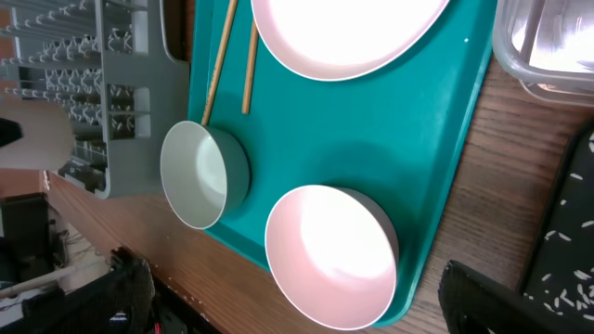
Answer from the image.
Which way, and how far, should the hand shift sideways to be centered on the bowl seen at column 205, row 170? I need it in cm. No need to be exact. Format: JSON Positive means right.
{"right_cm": -12}
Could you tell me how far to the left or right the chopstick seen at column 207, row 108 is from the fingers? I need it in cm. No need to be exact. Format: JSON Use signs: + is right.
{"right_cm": -11}
